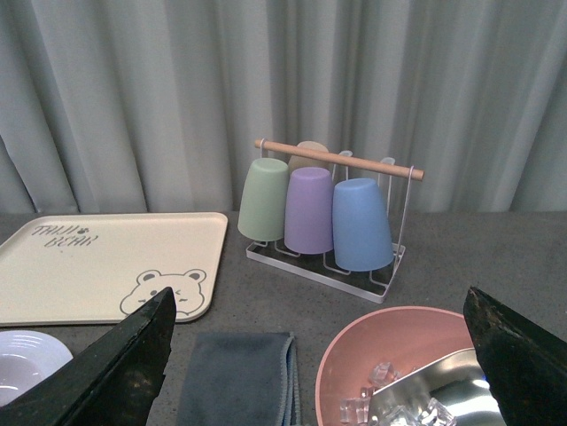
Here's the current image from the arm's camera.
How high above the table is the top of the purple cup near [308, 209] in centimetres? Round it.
Roughly 16 cm.
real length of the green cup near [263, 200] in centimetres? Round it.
Roughly 12 cm.
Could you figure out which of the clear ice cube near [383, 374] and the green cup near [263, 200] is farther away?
The green cup.
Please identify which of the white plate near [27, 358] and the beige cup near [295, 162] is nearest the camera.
The white plate.
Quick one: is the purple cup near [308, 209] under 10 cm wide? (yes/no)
Yes.
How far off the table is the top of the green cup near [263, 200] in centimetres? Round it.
Roughly 16 cm.
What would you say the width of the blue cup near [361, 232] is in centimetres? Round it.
Roughly 7 cm.
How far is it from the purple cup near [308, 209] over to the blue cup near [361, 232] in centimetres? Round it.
Roughly 8 cm.
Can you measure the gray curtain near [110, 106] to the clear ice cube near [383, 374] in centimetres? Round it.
Roughly 59 cm.
